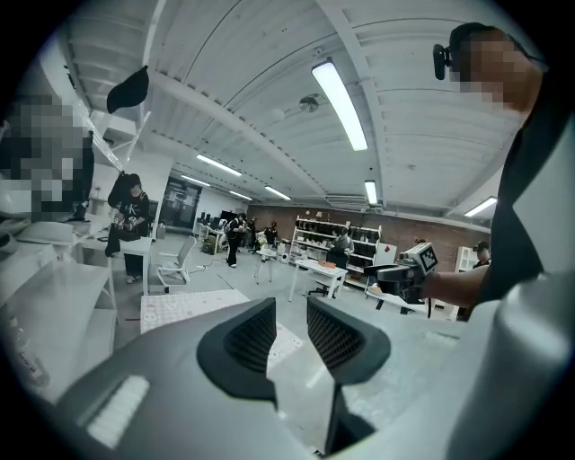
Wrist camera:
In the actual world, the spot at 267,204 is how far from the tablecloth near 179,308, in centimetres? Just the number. 478
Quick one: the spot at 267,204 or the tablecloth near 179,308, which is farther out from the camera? spot at 267,204
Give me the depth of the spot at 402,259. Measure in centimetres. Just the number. 31
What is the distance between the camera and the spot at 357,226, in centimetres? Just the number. 369
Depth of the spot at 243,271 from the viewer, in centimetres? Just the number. 301
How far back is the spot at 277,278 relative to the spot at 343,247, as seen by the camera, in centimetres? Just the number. 46
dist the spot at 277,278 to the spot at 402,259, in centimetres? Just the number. 311
